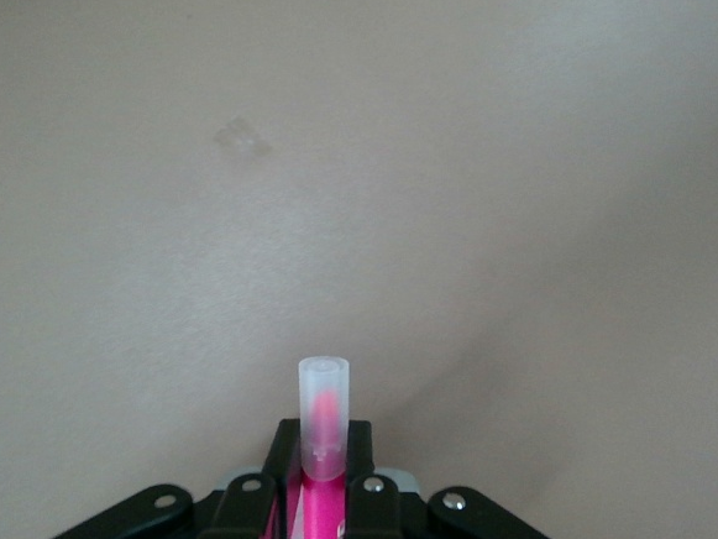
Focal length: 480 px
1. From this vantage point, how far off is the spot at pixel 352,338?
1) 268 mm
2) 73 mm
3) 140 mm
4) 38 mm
1) 268 mm
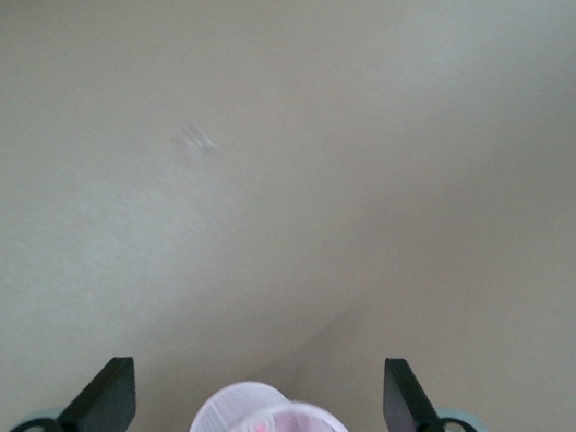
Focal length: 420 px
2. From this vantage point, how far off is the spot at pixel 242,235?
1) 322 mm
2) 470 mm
1) 322 mm
